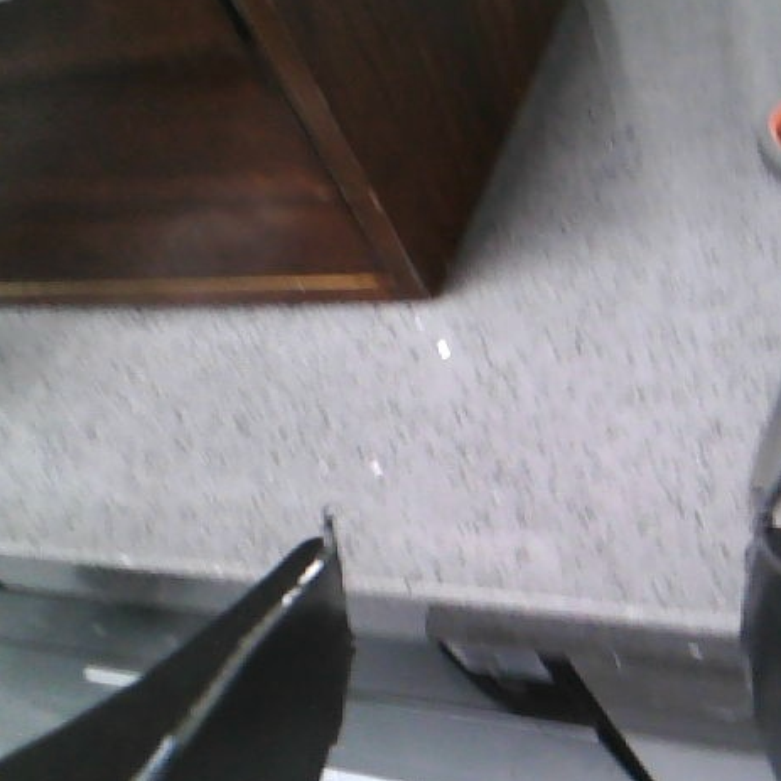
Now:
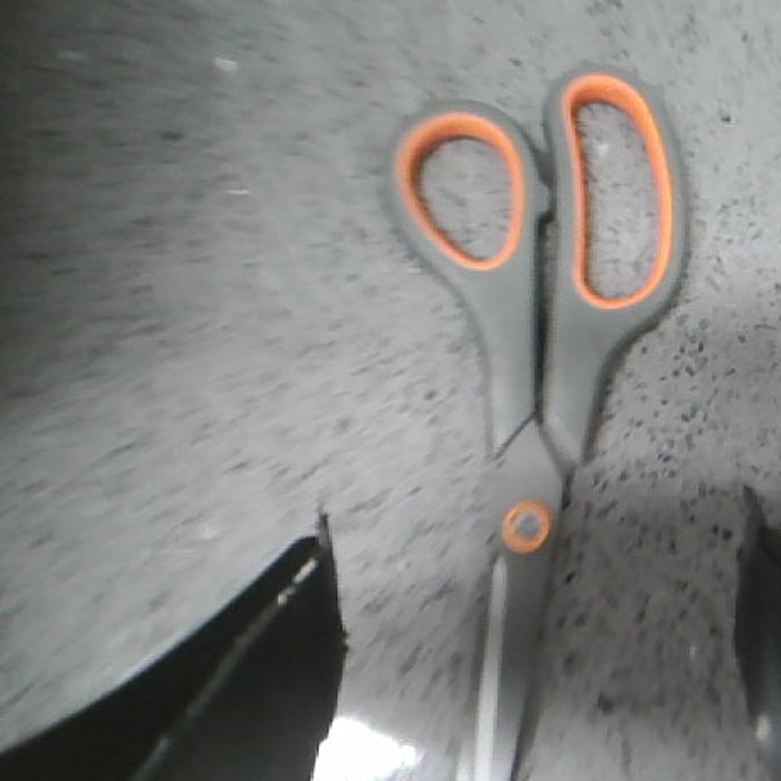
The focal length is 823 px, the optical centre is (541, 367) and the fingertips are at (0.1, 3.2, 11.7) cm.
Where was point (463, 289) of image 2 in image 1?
out of view
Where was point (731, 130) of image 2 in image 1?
out of view
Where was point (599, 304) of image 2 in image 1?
out of view
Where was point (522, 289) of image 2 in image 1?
out of view
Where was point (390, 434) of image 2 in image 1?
[743, 261]
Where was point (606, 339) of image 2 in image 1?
out of view
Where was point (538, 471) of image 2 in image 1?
out of view
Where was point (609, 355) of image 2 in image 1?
out of view
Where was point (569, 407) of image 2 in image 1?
out of view
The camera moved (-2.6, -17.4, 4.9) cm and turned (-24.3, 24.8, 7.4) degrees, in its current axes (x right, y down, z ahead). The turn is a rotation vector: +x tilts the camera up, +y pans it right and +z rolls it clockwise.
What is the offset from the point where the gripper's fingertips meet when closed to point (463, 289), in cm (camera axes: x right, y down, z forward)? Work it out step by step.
Same point in image 1: out of view, so can't triangulate
Depth by eye ≈ 20.4 cm
Right of the camera = (x - centre x) × depth / focal length = (463 - 541) × 20.4 / 823 = -1.9 cm
Down from the camera = (y - centre y) × depth / focal length = (289 - 367) × 20.4 / 823 = -1.9 cm
Offset = (right, down, depth) - fingertips = (-1.9, -1.9, 20.4) - (0.1, 3.2, 11.7) = (-2.0, -5.1, 8.7) cm
Between the fingers? no
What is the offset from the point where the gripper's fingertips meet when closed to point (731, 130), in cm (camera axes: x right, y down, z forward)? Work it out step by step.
Same point in image 1: out of view, so can't triangulate
Depth by eye ≈ 23.0 cm
Right of the camera = (x - centre x) × depth / focal length = (731 - 541) × 23.0 / 823 = 5.3 cm
Down from the camera = (y - centre y) × depth / focal length = (130 - 367) × 23.0 / 823 = -6.6 cm
Offset = (right, down, depth) - fingertips = (5.3, -6.6, 23.0) - (0.1, 3.2, 11.7) = (5.2, -9.8, 11.3) cm
Between the fingers? no
